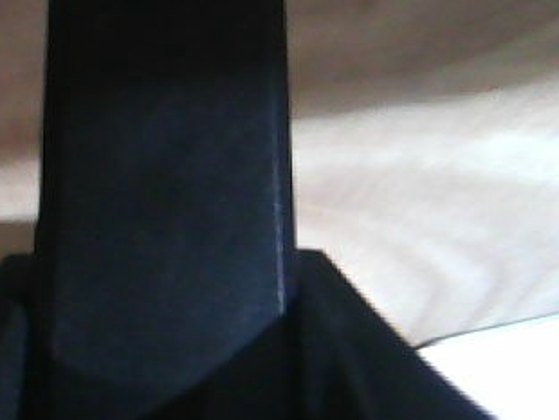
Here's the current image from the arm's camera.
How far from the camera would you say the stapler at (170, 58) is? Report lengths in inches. 4.1in
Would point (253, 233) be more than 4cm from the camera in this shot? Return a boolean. true
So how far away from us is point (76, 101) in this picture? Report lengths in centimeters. 10.1cm
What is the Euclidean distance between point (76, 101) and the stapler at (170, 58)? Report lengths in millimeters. 12mm
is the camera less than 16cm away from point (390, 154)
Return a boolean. false
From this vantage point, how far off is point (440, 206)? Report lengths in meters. 0.245m
